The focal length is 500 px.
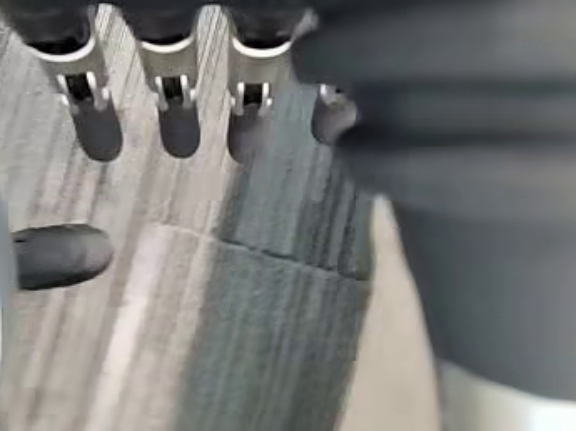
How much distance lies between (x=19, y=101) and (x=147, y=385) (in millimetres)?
340

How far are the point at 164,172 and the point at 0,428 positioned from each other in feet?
1.049

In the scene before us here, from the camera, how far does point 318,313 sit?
1.961 ft

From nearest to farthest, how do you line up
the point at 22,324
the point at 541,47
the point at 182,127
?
the point at 541,47 → the point at 182,127 → the point at 22,324

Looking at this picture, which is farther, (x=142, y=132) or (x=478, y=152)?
(x=142, y=132)

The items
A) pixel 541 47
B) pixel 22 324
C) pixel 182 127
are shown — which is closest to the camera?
pixel 541 47

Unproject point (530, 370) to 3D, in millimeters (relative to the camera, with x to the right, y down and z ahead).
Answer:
(29, 18, 67)

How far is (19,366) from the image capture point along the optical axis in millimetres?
507

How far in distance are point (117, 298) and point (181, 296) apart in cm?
7.0

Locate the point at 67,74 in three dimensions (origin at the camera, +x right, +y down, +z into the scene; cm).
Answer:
(-6.2, -4.0, 13.2)

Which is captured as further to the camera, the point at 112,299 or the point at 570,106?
the point at 112,299

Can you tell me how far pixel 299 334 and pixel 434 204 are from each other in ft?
1.785

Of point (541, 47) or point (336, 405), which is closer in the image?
point (541, 47)

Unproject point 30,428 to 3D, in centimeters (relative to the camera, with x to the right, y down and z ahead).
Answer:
(-27.0, 22.4, 50.9)

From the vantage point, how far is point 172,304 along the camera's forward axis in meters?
0.553

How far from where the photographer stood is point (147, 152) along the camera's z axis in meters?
0.552

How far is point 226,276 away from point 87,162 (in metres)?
0.201

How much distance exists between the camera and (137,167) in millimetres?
548

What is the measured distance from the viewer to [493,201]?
0.060 metres

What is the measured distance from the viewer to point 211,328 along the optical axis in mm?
563

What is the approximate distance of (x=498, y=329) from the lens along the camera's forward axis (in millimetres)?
67

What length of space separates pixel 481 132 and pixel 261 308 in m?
0.536

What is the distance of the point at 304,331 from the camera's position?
23.31 inches
